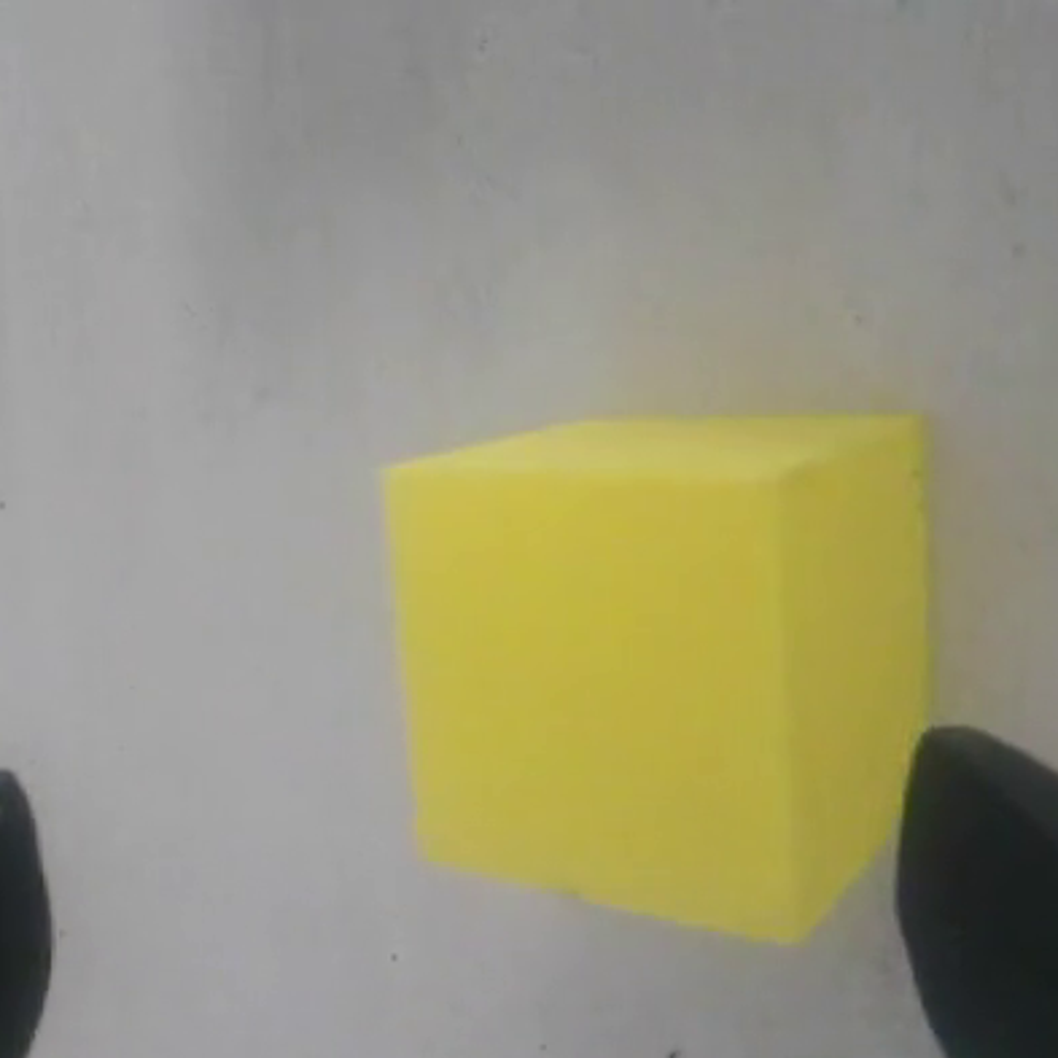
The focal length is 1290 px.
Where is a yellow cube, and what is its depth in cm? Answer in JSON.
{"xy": [660, 617], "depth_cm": 16.6}
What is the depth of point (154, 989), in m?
0.341
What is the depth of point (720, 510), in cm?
15.9
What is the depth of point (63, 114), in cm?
30.0
